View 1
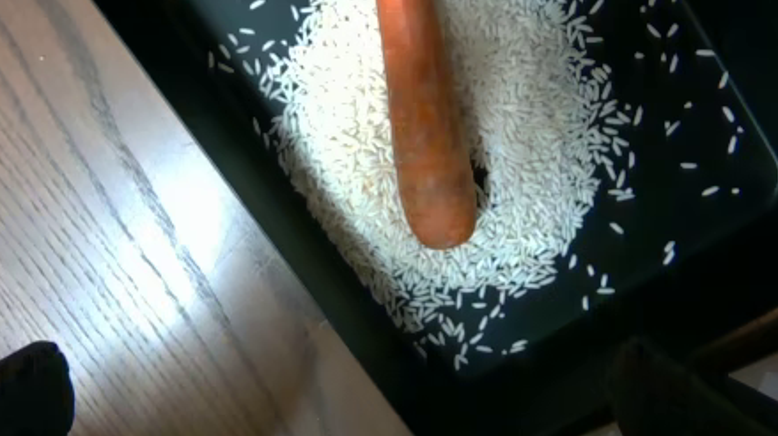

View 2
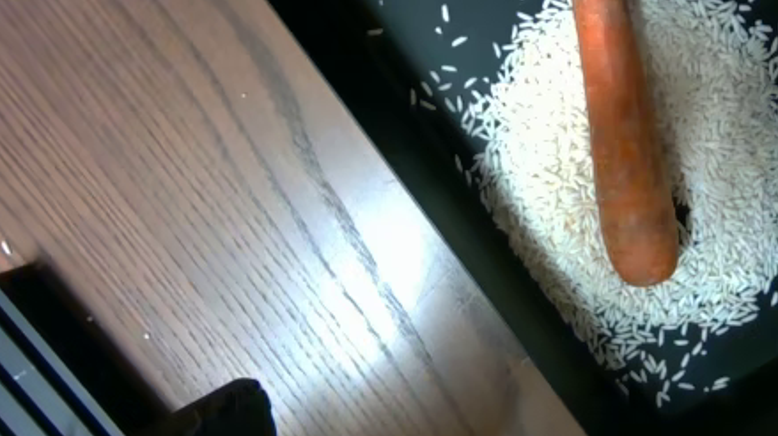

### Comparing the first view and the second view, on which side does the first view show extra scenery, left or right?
right

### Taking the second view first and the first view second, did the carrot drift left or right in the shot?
left

